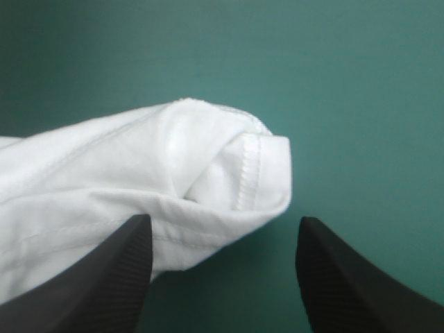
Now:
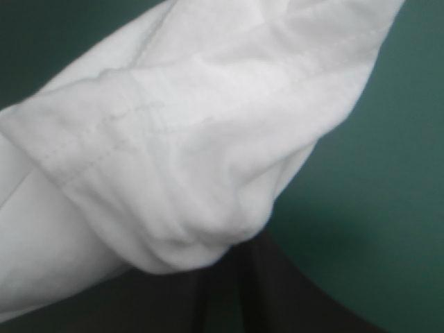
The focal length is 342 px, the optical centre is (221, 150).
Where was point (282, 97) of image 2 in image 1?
[140, 125]
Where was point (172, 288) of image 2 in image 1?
on the gripper
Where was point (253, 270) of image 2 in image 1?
on the gripper
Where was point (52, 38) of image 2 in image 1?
out of view
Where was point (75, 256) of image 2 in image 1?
out of view
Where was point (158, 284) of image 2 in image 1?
on the gripper
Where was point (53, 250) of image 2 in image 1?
out of view
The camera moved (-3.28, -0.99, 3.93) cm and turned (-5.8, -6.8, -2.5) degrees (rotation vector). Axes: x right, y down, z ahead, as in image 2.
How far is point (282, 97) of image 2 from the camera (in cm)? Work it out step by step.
Same point in image 1: (140, 125)
Lens distortion: small
With the camera's turn undone = (140, 125) rotated by (5.8, 6.8, 2.5) degrees = (183, 88)
Disparity in x = 183 - 282 = -99 px
Pixels from centre = 183 - 221 = -38 px
Depth = (focal length * move right - pixels from centre * move ahead) / disparity = (342 * (-3.28) - (-38) * 3.93) / (-99) = (-1121.76 - (-149.34)) / (-99) = -972.42 / (-99) = 9.8 cm
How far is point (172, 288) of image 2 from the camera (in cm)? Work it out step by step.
Same point in image 1: it moves with the camera, so can't triangulate
Depth ≈ 7.5 cm
